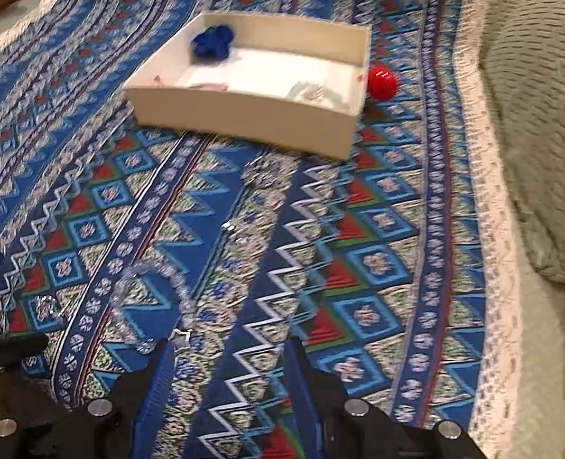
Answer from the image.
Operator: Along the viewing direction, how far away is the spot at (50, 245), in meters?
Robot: The spot at (50, 245) appears at a camera distance of 0.209 metres.
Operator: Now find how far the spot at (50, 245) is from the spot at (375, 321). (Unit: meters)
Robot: distance from the spot at (375, 321) to the spot at (50, 245) is roughly 0.245 metres
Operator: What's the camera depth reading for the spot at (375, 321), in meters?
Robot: From the look of it, the spot at (375, 321) is 0.188 metres from the camera.
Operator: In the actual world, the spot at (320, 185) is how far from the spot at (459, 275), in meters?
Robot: The distance from the spot at (320, 185) to the spot at (459, 275) is 0.122 metres.
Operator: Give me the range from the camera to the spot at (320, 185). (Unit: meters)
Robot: Measured from the camera, the spot at (320, 185) is 0.243 metres away.
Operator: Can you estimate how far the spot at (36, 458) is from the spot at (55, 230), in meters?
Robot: The real-world distance between the spot at (55, 230) and the spot at (36, 458) is approximately 0.221 metres.
